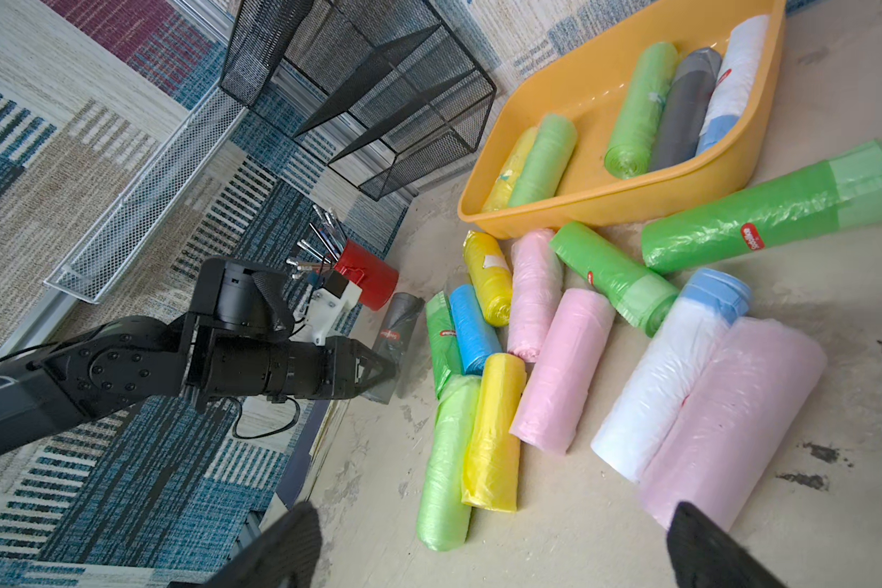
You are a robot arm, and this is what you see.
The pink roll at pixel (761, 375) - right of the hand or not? yes
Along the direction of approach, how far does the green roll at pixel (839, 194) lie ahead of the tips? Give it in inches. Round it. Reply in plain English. The green roll at pixel (839, 194) is 7 in ahead.
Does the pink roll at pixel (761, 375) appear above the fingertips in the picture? Yes.
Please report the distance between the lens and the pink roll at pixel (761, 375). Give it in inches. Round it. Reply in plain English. The depth is 8 in.
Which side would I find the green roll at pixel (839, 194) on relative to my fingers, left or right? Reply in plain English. Right, that's it.
